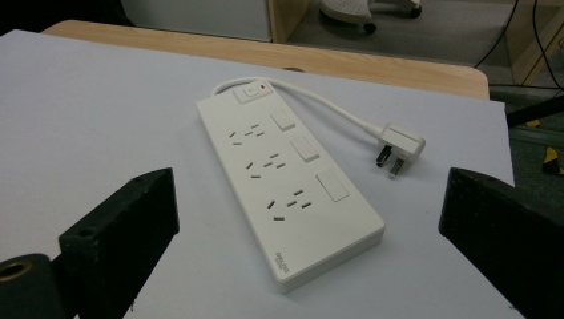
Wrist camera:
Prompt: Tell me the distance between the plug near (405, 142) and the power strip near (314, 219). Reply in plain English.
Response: Close to 10.2 centimeters.

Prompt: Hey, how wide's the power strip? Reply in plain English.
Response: Close to 8.3 centimeters.

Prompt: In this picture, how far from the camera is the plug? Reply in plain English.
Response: 24.0 centimeters from the camera.

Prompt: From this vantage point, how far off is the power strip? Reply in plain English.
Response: I'd say 20.9 centimeters.

